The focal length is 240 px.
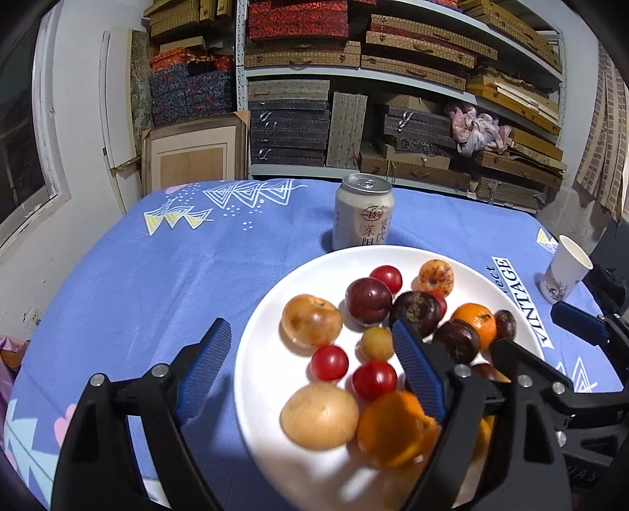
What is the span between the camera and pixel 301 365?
6.58 inches

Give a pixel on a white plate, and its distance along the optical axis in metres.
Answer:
(267, 314), 0.176 metres

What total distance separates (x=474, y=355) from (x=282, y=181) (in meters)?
0.39

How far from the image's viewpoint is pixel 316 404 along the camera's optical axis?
117 mm

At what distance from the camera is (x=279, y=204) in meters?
0.37

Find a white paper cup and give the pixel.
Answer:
(564,269)

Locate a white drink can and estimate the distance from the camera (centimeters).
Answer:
(362,212), 23.2 centimeters

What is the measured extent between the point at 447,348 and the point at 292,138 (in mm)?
1161

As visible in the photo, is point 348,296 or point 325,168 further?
point 325,168

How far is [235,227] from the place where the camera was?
0.32 metres

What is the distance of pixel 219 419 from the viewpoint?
0.445 feet

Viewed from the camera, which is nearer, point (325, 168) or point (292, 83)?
point (292, 83)

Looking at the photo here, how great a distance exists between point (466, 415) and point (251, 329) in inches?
5.62

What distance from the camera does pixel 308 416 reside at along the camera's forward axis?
0.11m

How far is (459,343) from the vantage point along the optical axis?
0.14 meters

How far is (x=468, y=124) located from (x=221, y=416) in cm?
135.5

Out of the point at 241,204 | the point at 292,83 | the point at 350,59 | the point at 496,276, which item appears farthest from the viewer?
the point at 292,83

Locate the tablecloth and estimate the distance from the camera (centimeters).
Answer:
(157, 275), 24.3 centimeters

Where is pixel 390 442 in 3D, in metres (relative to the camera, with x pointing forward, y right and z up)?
(0.091, 0.041, -0.093)

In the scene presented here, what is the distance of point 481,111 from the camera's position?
846 mm

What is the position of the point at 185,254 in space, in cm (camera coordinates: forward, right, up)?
(27.3, -15.6, 0.5)
